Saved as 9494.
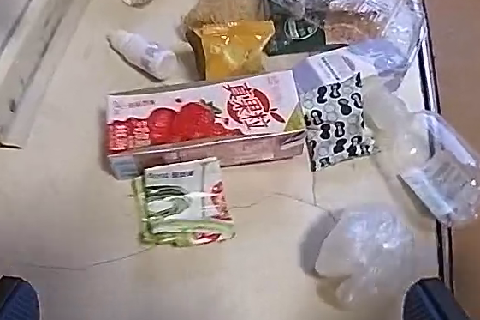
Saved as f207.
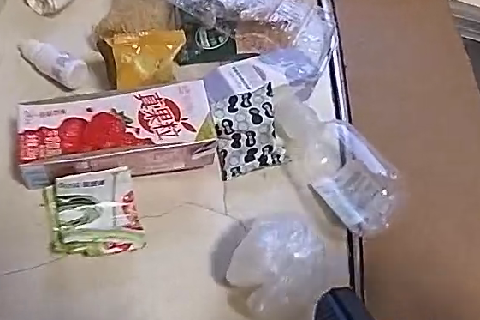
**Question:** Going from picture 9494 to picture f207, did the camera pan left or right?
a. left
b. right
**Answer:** b

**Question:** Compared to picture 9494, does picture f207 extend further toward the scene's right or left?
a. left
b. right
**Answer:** b

